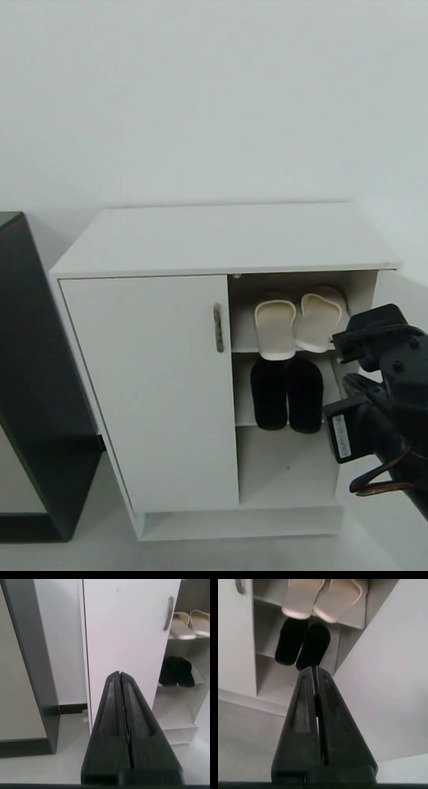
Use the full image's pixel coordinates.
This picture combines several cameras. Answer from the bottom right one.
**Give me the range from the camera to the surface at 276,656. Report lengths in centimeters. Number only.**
66.6

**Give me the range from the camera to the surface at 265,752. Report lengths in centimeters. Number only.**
86.2

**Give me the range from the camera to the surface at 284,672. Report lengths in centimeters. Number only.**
90.5

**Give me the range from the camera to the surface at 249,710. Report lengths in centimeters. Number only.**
92.5

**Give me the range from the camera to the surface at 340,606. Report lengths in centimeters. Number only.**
48.6

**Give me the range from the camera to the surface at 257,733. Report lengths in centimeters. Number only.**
88.8

